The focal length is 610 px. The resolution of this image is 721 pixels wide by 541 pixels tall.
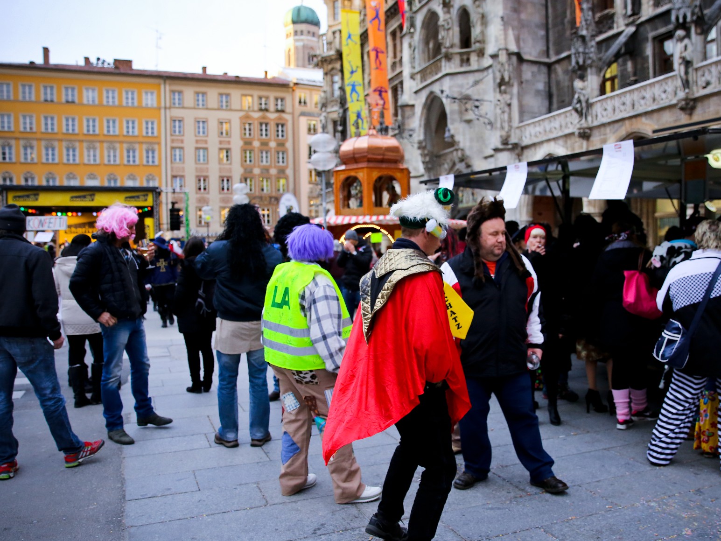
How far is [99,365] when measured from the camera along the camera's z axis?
7.46 meters

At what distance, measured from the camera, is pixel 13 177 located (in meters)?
63.0

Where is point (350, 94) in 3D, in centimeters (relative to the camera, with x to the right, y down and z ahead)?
(-48, -874, 3029)

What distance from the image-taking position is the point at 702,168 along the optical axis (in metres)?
7.07

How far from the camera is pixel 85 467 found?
520 centimetres

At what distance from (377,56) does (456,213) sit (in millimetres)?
8493

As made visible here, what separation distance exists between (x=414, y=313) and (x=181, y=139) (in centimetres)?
6643

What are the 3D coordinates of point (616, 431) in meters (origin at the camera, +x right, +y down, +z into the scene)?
(2.49, 1.56, 5.70)

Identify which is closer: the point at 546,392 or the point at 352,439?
the point at 352,439

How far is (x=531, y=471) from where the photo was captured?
4.29 meters

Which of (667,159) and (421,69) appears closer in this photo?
(667,159)

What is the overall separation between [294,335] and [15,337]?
234cm

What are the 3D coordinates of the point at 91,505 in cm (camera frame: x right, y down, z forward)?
(-188, 165, 437)

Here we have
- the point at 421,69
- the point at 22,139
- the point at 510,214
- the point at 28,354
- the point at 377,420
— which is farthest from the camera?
the point at 22,139

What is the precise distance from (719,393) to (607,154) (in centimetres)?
248

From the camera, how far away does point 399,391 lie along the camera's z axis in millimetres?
3077

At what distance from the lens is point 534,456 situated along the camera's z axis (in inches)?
167

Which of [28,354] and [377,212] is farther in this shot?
[377,212]

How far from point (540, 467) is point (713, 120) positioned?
41.7ft

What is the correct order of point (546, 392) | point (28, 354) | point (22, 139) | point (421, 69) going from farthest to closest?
1. point (22, 139)
2. point (421, 69)
3. point (546, 392)
4. point (28, 354)

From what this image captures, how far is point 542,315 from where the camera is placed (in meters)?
4.78

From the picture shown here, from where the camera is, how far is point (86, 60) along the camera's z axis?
2610 inches

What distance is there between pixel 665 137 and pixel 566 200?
2719 mm
